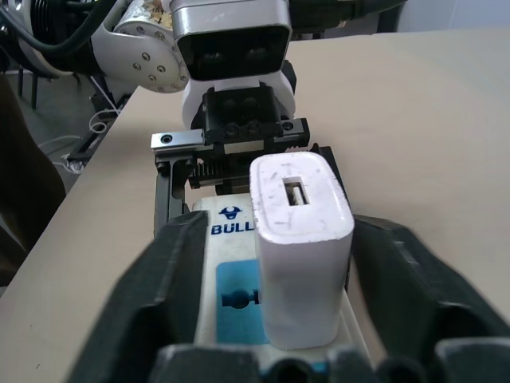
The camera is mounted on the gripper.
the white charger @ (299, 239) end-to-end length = 6.1 cm
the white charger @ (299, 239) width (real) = 2.3 cm
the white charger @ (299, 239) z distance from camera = 7.6 cm
